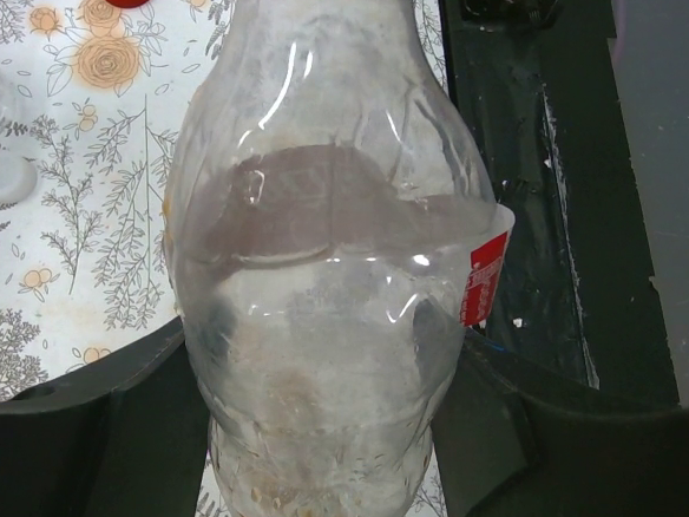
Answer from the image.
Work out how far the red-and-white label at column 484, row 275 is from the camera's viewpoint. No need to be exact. ~8 centimeters
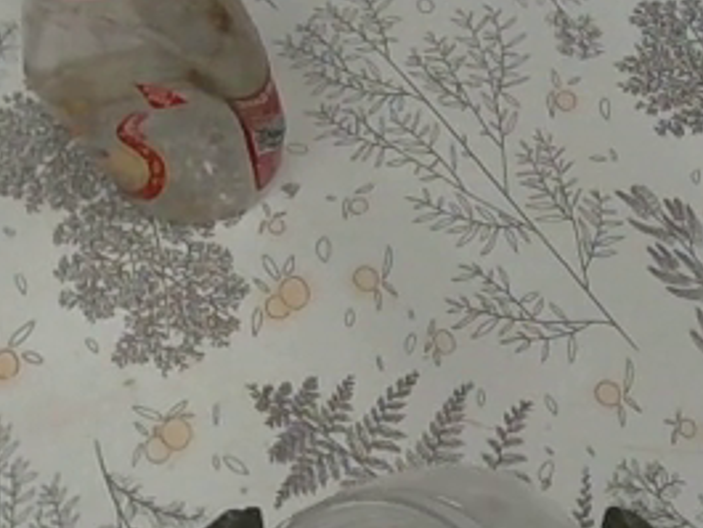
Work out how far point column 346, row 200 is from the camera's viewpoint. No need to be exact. ~36 centimeters
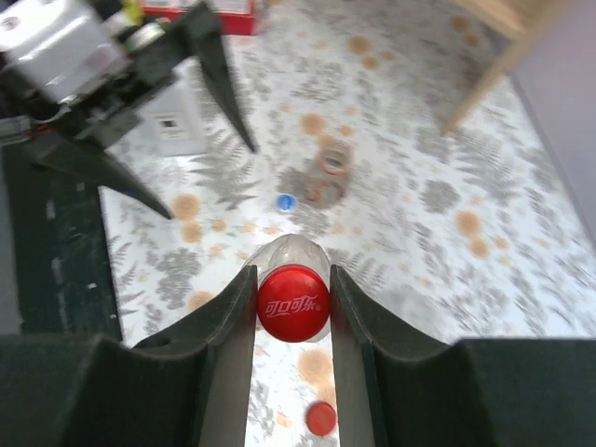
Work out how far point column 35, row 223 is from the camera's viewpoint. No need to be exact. ~52 centimeters
